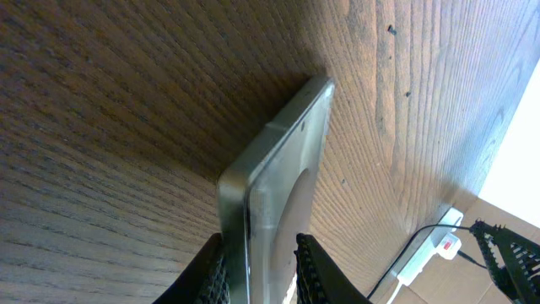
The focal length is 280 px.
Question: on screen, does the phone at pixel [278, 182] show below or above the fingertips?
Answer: The phone at pixel [278, 182] appears above the fingertips in the photo.

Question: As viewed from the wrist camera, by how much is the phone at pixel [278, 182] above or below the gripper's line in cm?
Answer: Offset is 1.9 cm up.

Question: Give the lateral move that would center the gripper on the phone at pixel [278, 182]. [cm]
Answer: 0.3 cm to the right.

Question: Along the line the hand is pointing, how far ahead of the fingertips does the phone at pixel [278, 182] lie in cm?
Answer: 1.3 cm from the fingertips.

